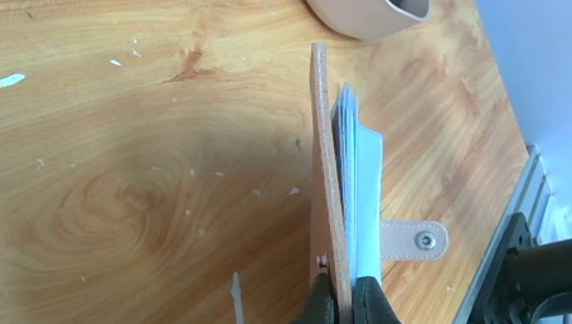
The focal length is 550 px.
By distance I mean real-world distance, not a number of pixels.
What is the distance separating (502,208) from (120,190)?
16.42 inches

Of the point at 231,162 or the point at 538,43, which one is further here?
the point at 538,43

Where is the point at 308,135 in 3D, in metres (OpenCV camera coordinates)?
(0.012, -0.013, 0.278)

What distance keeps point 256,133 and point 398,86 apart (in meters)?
0.175

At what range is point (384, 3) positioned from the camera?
29.3 cm

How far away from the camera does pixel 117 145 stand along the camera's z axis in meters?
0.187

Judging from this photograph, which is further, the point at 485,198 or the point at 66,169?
the point at 485,198

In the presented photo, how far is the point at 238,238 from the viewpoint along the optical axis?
21.7 centimetres

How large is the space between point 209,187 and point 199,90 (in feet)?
0.131

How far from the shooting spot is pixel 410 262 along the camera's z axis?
12.80 inches

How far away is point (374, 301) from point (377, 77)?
10.41 inches

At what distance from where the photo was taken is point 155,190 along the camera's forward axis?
0.636 ft

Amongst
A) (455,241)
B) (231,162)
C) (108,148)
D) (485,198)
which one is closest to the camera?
(108,148)

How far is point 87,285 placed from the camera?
0.538ft

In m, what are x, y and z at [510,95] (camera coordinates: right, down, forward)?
(0.301, -0.090, 0.708)

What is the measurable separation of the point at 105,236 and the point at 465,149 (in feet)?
1.197

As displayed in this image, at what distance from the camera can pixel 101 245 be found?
17.1 centimetres

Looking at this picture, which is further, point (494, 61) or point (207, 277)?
point (494, 61)

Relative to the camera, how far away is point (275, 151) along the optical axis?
0.253 metres

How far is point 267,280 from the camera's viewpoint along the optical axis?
8.76 inches

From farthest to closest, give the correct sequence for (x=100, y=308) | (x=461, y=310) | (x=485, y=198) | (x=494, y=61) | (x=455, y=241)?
(x=494, y=61) > (x=485, y=198) > (x=455, y=241) > (x=461, y=310) > (x=100, y=308)

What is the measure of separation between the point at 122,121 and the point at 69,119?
0.75 inches

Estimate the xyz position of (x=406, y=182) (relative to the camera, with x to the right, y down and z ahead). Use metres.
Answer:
(0.080, 0.013, 0.353)
